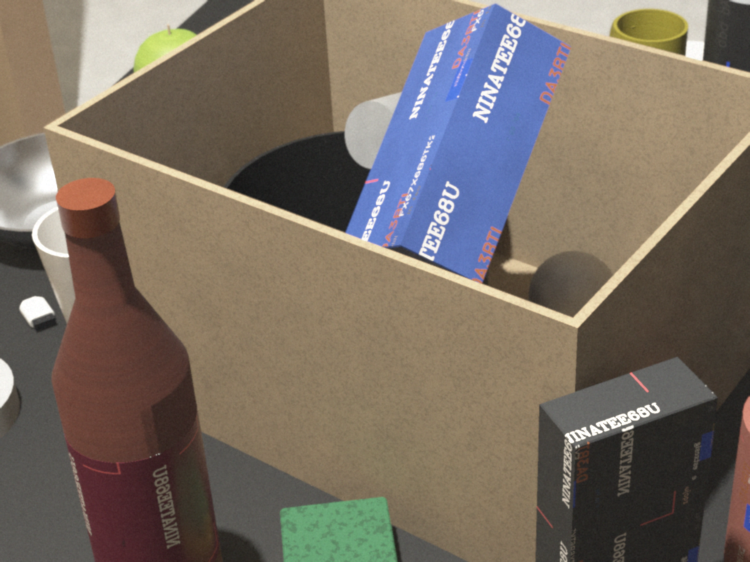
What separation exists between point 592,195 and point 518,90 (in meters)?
0.22

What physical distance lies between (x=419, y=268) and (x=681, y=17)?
601 mm

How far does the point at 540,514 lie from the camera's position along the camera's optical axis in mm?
807

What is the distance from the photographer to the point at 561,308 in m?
1.04

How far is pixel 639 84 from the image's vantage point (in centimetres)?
100.8

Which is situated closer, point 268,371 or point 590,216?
point 268,371

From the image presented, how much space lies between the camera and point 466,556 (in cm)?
91.3

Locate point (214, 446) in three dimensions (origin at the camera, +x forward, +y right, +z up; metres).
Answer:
(1.013, -0.113, -0.117)

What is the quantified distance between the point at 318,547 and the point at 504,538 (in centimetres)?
11.5

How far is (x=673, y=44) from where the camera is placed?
126.5cm

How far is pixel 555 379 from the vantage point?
77.9 centimetres

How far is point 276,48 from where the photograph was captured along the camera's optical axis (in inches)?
43.96

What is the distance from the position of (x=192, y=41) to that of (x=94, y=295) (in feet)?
1.12

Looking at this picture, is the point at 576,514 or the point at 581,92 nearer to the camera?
the point at 576,514

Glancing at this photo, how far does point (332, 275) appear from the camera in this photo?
0.85 metres

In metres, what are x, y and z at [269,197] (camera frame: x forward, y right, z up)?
(1.123, -0.082, 0.066)

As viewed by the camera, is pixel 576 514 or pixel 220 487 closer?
pixel 576 514
